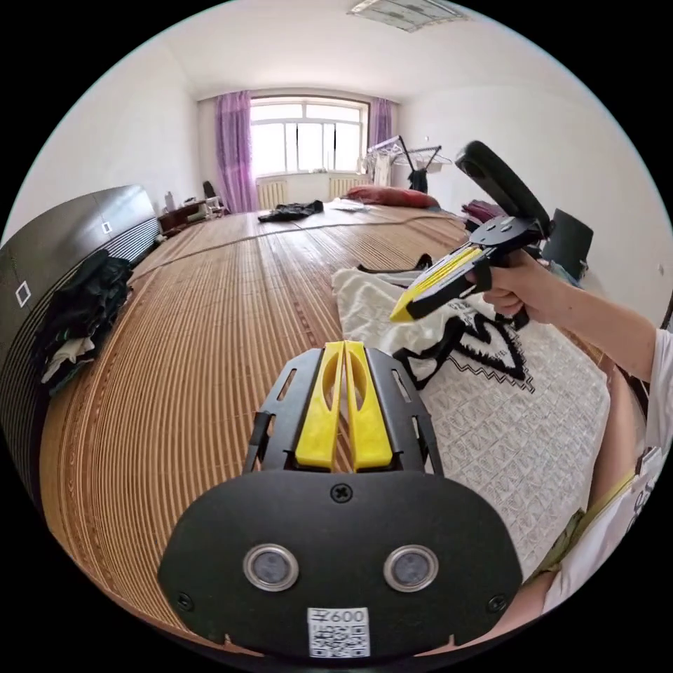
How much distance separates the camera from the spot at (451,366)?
Approximately 28.0 centimetres.
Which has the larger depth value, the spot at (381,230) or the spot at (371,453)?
The spot at (381,230).
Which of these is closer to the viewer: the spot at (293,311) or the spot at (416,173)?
The spot at (293,311).
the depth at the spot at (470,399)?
Approximately 23.8 centimetres.
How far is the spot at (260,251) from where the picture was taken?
Approximately 61.8 centimetres.
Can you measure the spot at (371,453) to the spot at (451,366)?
Approximately 27.1 centimetres.
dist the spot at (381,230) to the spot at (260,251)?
Approximately 53.9 centimetres.
